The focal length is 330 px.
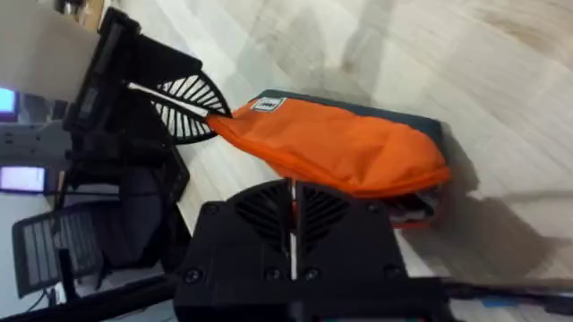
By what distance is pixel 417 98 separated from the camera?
0.263m

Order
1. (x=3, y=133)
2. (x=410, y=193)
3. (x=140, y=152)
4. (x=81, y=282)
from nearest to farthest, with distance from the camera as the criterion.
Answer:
(x=410, y=193) < (x=3, y=133) < (x=140, y=152) < (x=81, y=282)

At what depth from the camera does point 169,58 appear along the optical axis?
0.276m

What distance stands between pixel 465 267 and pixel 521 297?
0.122ft

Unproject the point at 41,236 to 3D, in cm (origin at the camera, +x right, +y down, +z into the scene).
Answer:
(-133.9, 43.3, 175.8)

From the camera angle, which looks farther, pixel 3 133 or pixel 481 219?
pixel 3 133

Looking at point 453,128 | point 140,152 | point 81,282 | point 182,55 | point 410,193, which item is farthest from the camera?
point 81,282

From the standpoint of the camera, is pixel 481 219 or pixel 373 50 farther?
pixel 373 50

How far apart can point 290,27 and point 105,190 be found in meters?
2.138

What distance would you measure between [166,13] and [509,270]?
622mm

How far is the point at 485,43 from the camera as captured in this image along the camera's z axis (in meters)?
0.228

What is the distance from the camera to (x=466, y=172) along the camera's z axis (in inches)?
9.33

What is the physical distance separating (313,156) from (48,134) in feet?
1.336

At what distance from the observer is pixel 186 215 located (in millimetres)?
541

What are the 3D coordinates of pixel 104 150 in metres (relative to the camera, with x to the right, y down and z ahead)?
(-0.276, -0.008, 0.485)

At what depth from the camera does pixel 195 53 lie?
20.33 inches

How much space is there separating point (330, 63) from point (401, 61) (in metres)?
0.076

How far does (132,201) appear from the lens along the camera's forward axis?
187.4 cm

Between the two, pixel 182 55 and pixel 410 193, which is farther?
pixel 182 55

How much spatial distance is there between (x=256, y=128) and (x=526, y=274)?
21.3cm

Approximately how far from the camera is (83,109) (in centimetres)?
24.9

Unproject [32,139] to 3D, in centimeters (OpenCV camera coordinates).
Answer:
(-34.2, -2.3, 43.3)

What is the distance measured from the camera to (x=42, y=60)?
213 millimetres
